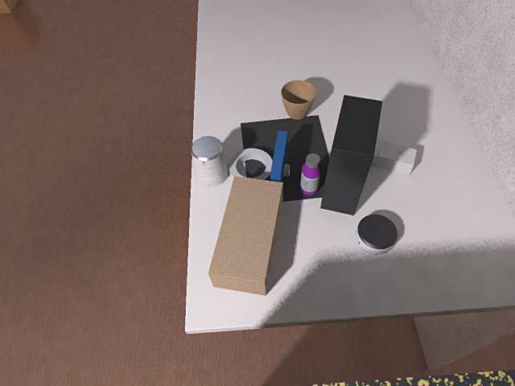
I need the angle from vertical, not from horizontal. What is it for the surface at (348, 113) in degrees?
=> about 90 degrees
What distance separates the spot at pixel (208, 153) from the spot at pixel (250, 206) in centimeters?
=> about 15.8 centimeters
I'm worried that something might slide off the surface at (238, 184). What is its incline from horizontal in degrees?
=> about 0 degrees
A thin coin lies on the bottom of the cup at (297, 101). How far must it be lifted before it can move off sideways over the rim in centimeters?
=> about 7.1 centimeters
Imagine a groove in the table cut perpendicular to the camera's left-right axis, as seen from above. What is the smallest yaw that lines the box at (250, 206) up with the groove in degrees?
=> about 14 degrees
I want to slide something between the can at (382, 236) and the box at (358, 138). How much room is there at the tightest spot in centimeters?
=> about 2.6 centimeters
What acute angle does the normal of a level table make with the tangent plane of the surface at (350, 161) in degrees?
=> about 0 degrees
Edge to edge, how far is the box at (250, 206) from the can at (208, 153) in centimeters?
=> about 5.1 centimeters
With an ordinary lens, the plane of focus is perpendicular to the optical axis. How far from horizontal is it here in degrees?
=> about 33 degrees
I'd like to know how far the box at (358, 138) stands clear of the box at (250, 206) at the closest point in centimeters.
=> about 9.0 centimeters
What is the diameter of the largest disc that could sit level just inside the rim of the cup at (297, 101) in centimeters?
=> about 9.0 centimeters
